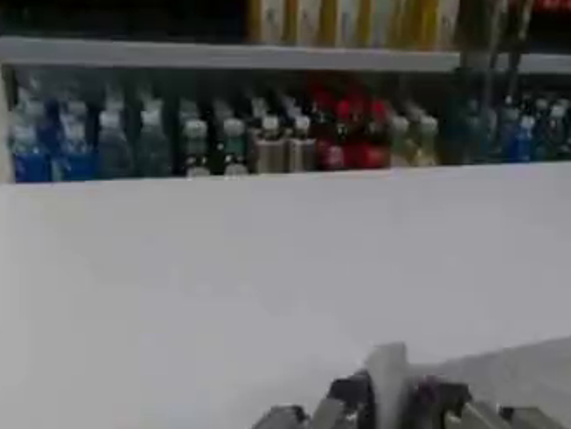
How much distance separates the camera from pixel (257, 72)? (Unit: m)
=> ~1.161 metres.
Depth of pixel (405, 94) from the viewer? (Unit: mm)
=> ~1235 millimetres.
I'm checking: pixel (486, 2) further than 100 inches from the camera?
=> No.
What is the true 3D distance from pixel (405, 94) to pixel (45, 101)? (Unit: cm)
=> ~69.3 centimetres.
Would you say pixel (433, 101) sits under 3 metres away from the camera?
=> Yes.
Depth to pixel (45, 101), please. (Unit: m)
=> ~1.079 metres.
